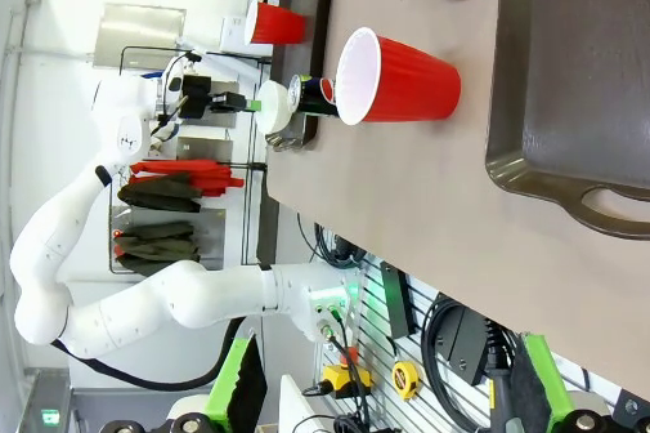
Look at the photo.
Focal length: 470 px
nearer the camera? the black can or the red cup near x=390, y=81 the red cup
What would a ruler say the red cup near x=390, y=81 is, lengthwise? 125 mm
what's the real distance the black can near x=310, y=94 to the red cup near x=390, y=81 201 mm
